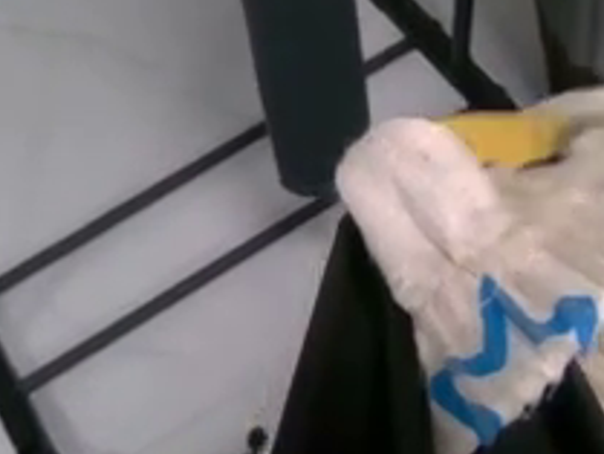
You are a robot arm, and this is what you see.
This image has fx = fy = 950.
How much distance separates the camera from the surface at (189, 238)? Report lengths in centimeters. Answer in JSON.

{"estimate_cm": 121.0}

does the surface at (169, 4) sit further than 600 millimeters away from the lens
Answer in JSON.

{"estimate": true}

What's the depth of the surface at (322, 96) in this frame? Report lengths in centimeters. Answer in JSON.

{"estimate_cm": 82.2}

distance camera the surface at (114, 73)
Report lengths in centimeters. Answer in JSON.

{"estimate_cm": 135.6}

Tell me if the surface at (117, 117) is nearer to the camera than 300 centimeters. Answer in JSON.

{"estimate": true}

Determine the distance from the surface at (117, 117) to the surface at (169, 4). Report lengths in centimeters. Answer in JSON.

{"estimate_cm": 20.8}

